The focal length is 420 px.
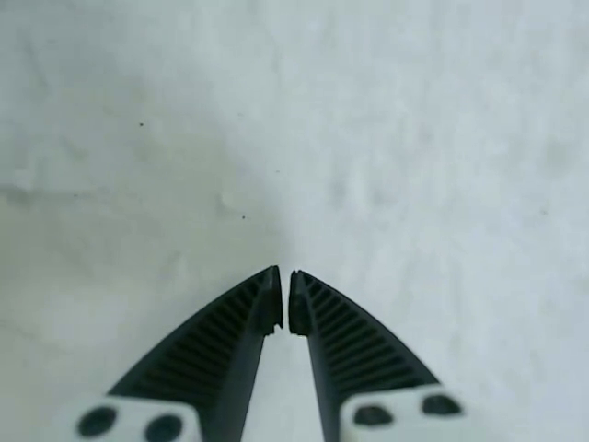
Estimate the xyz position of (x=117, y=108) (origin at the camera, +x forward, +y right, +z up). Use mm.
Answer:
(121, -49, 31)

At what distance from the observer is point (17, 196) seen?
124 millimetres

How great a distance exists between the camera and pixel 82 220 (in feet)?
0.416

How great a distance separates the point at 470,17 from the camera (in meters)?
0.120

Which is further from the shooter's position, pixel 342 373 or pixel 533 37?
pixel 533 37

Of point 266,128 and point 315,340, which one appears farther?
point 266,128

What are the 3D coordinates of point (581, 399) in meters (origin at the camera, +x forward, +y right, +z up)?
(0.149, 0.105, -0.066)

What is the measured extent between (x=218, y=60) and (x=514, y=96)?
88 mm

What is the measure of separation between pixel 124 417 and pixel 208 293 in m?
0.061

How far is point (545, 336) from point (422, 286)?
4.8cm

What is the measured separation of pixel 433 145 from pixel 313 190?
3.9 cm

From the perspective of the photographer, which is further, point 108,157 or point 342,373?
point 108,157

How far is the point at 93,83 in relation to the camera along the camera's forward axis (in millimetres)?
119

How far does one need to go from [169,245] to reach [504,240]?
0.106 meters

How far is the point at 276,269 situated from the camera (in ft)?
0.419

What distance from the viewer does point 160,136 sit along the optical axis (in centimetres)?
12.3

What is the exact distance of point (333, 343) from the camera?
0.096 metres

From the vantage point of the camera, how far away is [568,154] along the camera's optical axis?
5.11 inches

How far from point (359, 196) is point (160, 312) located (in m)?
0.073

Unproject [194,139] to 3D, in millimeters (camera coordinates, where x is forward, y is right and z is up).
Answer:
(123, -28, 22)

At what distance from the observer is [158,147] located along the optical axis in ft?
0.405
